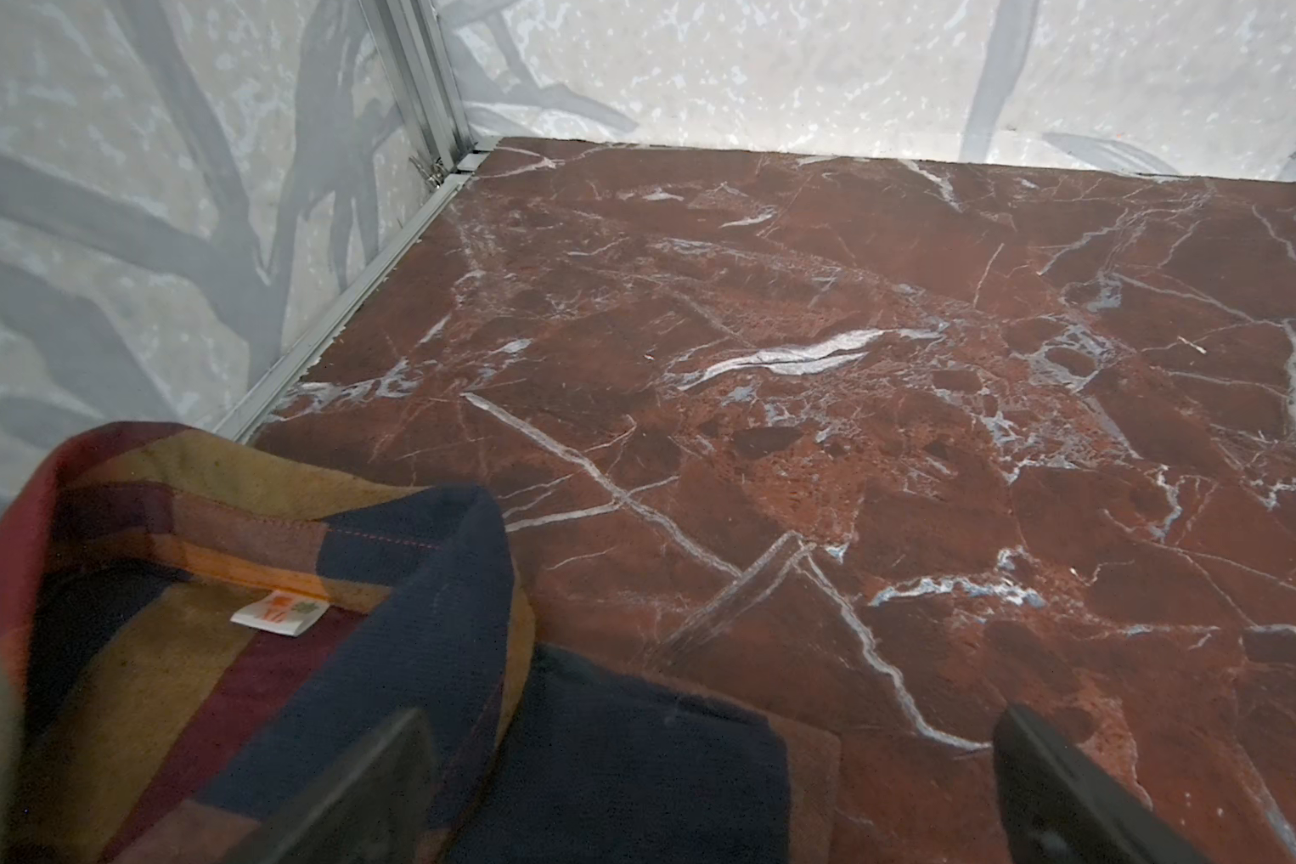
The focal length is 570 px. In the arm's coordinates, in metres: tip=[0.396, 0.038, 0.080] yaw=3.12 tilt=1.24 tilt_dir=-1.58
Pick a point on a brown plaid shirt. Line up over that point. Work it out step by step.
Brown plaid shirt: pixel (164, 657)
Where the gripper would land: (710, 798)
Offset right in the image ≈ -0.145 m
Offset up in the image ≈ 0.035 m
Image right, in the arm's axes = (cos(yaw), sin(yaw)) = (cos(3.12), sin(3.12)) = (-1.000, 0.022)
Image up, in the arm's axes = (-sin(yaw), cos(yaw)) = (-0.022, -1.000)
Move = offset right × image right + offset up × image up = -0.145 × (-1.000, 0.022) + 0.035 × (-0.022, -1.000) = (0.144, -0.038) m
Goal = tip + move = (0.396, 0.038) + (0.144, -0.038) = (0.540, 0.000) m
Length of the move = √(0.144² + (-0.038)²) = 0.149 m
Lined up before moving (within 0.02 m)? 0.149 ≥ 0.02, so no
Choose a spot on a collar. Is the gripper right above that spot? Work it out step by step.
Collar: pixel (429, 578)
Where the gripper would land: (710, 798)
Offset right in the image ≈ -0.069 m
Offset up in the image ≈ 0.043 m
Image right, in the arm's axes = (cos(yaw), sin(yaw)) = (cos(3.12), sin(3.12)) = (-1.000, 0.022)
Image up, in the arm's axes = (-sin(yaw), cos(yaw)) = (-0.022, -1.000)
Move = offset right × image right + offset up × image up = -0.069 × (-1.000, 0.022) + 0.043 × (-0.022, -1.000) = (0.068, -0.045) m
Goal = tip + move = (0.396, 0.038) + (0.068, -0.045) = (0.464, -0.007) m
Length of the move = √(0.068² + (-0.045)²) = 0.082 m
Lined up (within 0.02 m)? 0.082 ≥ 0.02, so no
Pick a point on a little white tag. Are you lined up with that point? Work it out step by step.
Little white tag: pixel (274, 612)
Where the gripper would land: (710, 798)
Offset right in the image ≈ -0.122 m
Offset up in the image ≈ 0.046 m
Image right, in the arm's axes = (cos(yaw), sin(yaw)) = (cos(3.12), sin(3.12)) = (-1.000, 0.022)
Image up, in the arm's axes = (-sin(yaw), cos(yaw)) = (-0.022, -1.000)
Move = offset right × image right + offset up × image up = -0.122 × (-1.000, 0.022) + 0.046 × (-0.022, -1.000) = (0.121, -0.049) m
Goal = tip + move = (0.396, 0.038) + (0.121, -0.049) = (0.517, -0.011) m
Length of the move = √(0.121² + (-0.049)²) = 0.131 m
Lined up (within 0.02 m)? 0.131 ≥ 0.02, so no
